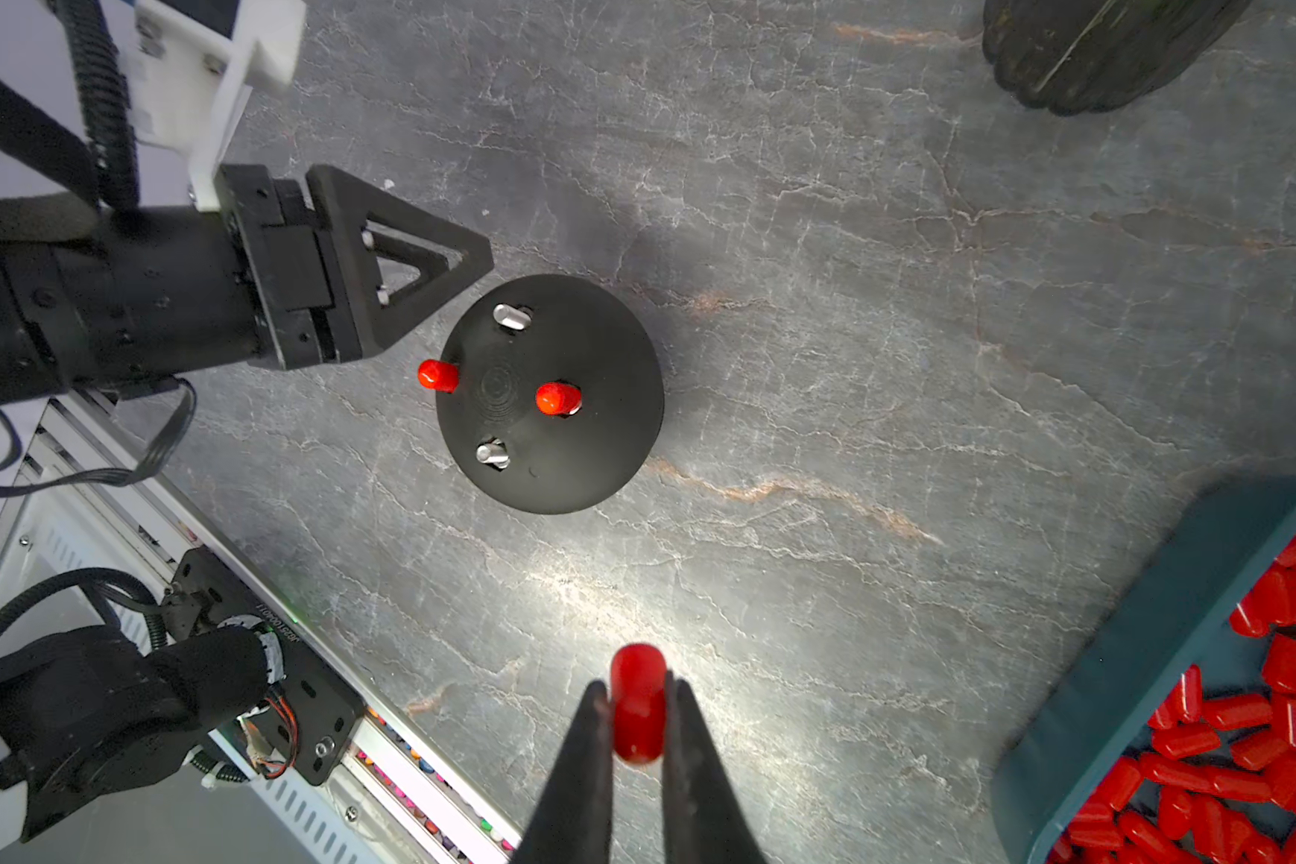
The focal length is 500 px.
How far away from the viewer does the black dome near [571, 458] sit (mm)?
The distance from the camera to the black dome near [571, 458] is 226 millimeters.
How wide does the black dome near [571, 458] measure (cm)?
Edge to edge, the black dome near [571, 458] spans 10.6 centimeters.
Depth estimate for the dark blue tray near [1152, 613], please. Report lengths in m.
The range from the camera to the dark blue tray near [1152, 613] is 0.228 meters.
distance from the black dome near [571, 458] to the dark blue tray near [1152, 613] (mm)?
As the crow flies, the black dome near [571, 458] to the dark blue tray near [1152, 613] is 273 millimeters.
